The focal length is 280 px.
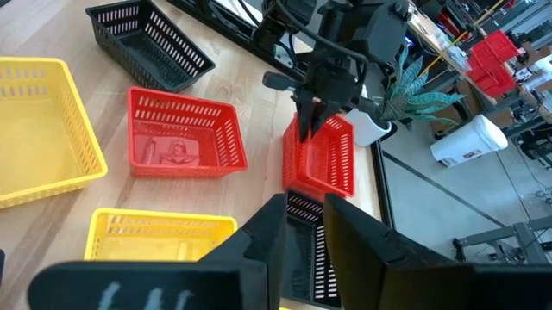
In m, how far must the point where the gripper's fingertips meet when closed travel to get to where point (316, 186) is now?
0.35

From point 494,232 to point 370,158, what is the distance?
2295mm

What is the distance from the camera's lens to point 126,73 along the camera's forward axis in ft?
1.36

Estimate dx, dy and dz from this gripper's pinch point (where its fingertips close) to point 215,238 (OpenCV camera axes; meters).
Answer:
(-0.087, 0.085, 0.247)

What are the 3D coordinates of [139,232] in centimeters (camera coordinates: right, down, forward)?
(-15.2, 8.4, 31.1)

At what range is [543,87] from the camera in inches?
107.08

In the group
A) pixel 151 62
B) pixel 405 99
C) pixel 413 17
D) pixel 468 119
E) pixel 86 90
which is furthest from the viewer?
pixel 468 119

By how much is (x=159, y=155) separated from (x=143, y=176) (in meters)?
0.04

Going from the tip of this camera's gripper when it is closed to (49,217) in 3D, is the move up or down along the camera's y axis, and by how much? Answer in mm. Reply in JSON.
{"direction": "down", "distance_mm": 43}

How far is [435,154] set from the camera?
3073 mm

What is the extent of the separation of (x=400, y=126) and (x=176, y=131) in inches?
115.60

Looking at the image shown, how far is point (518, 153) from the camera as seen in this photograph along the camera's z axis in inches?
200.16

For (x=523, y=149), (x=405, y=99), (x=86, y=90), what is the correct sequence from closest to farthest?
(x=86, y=90) → (x=405, y=99) → (x=523, y=149)

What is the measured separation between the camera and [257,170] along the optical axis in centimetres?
47.1

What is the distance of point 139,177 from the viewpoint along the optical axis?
0.35 metres

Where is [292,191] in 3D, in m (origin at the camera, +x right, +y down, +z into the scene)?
(0.026, 0.052, 0.420)

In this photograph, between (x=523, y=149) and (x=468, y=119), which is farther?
(x=523, y=149)

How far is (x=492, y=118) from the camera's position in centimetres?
300.0

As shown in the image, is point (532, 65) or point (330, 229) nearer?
point (330, 229)

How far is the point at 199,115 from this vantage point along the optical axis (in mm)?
421

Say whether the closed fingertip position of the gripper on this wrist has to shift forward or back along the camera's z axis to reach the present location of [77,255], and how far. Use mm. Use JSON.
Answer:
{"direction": "forward", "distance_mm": 171}

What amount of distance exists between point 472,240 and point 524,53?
2060 mm

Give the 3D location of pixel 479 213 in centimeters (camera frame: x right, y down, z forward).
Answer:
(219.2, 61.2, 297.7)

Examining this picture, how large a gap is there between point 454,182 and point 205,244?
336.2 centimetres

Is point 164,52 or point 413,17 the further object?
point 413,17

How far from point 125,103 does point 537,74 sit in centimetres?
354.6

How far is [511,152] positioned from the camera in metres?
4.85
